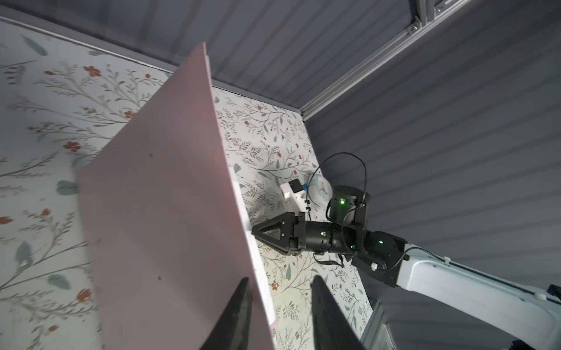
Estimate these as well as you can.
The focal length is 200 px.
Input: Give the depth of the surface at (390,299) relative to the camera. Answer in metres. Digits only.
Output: 0.675
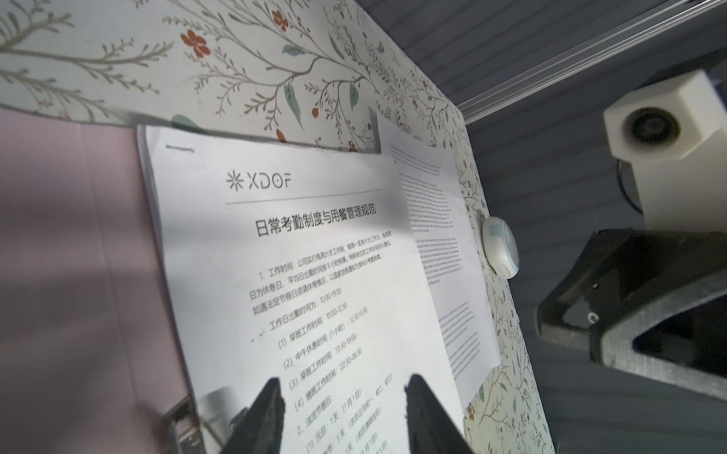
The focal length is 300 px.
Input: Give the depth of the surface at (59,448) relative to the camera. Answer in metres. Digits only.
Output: 0.082
